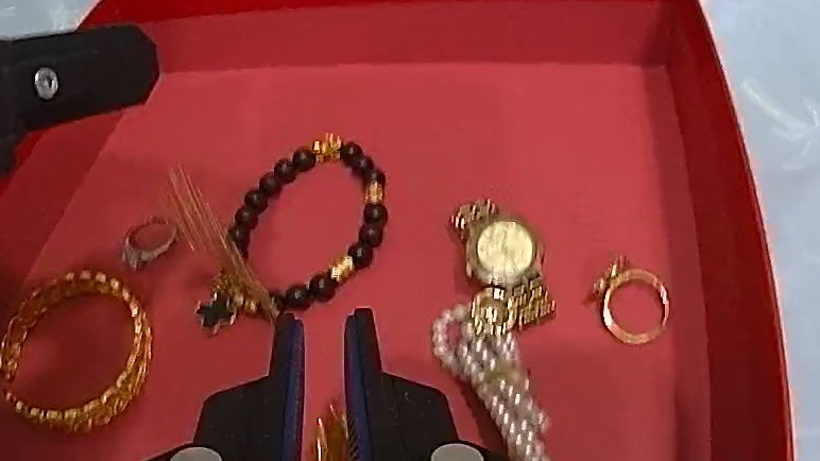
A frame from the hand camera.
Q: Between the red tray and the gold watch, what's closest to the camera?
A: gold watch
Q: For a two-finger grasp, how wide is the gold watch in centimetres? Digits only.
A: 2.2
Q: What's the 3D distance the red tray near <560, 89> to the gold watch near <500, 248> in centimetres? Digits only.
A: 8.6
